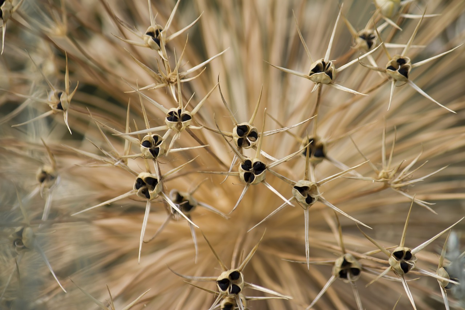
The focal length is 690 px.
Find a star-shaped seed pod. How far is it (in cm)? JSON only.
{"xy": [310, 197], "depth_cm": 19.4}
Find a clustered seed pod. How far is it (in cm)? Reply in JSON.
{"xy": [399, 69], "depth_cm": 20.3}
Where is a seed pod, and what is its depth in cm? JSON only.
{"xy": [347, 268], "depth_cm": 20.2}
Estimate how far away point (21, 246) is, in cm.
21.0
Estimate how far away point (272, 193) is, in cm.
24.9
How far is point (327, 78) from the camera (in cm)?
19.7
